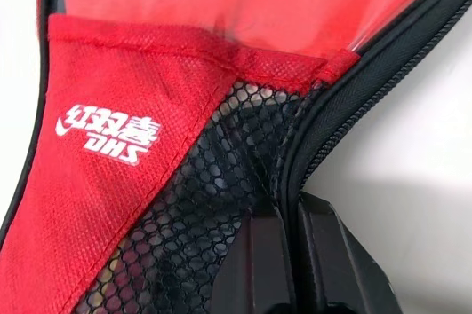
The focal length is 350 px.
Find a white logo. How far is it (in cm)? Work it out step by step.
Location: (118, 137)
Endpoints: (99, 153), (113, 112)
Apparent size = sqrt((113 - 99)^2 + (153 - 112)^2) = 43 px
Real size ≈ 1.3 cm
Distance from the camera = focal length * real size / apparent size = 350 * 1.3 / 43 = 10.6 cm
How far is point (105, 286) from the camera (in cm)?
9.3
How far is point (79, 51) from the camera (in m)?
0.12
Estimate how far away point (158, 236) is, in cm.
9.7
